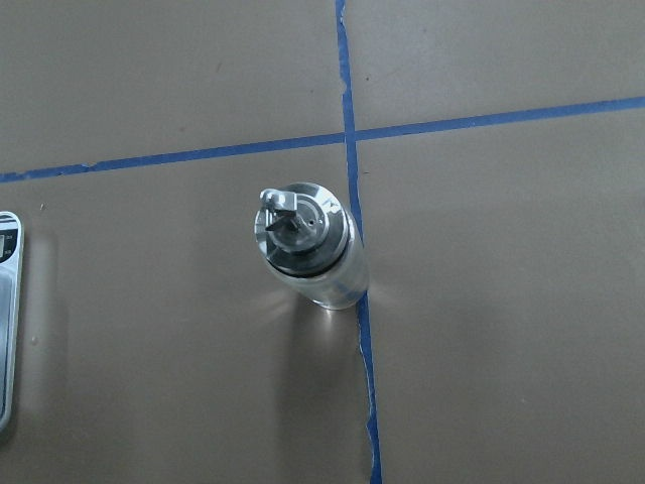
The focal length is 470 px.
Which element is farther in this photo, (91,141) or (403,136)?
(91,141)

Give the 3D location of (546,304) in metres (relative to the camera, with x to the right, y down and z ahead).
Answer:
(0.185, 0.053, 0.387)

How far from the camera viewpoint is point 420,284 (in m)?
0.404

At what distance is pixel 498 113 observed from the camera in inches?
16.88

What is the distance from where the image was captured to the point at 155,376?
1.364 ft

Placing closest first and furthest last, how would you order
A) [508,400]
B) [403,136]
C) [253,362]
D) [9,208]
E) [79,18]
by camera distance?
[508,400], [253,362], [403,136], [9,208], [79,18]

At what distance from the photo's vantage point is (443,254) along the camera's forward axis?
0.407 metres

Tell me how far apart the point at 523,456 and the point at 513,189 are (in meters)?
0.220

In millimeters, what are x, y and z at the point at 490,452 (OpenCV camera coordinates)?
(132, 167, 368)

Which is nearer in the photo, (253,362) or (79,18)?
(253,362)

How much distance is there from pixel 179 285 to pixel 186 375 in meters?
0.081

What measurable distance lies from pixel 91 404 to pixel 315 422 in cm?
20.4

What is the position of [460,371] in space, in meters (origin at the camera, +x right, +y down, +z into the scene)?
(0.112, 0.108, 0.384)

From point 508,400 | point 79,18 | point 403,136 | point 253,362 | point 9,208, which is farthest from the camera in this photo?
point 79,18

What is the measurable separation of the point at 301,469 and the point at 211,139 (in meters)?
0.312

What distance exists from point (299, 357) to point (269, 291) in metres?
0.064

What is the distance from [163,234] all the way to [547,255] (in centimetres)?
34.7

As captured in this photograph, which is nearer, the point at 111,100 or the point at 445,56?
the point at 445,56

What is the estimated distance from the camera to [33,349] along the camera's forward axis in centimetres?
43.6

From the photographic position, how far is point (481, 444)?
0.370m

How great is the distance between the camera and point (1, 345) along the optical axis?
429mm

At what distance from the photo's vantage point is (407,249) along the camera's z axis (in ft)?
1.352

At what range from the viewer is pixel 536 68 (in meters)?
0.434
